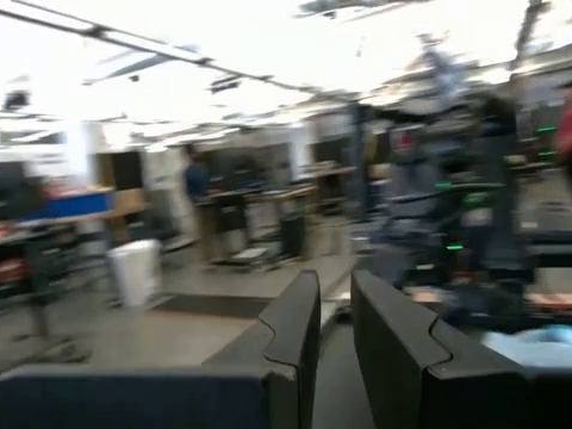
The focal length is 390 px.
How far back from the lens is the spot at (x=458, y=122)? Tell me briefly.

0.50 meters from the camera.

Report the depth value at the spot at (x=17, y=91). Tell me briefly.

Roughly 4.19 meters from the viewpoint.

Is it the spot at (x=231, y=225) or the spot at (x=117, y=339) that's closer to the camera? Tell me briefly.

The spot at (x=117, y=339) sits closer.

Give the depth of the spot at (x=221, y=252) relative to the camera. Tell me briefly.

I'd estimate 5.04 meters.

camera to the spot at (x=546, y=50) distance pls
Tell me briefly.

Maybe 4.00 meters.

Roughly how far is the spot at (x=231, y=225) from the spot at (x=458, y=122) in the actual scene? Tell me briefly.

Roughly 4.70 meters in a straight line.

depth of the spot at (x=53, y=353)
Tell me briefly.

Depth: 2.94 meters.

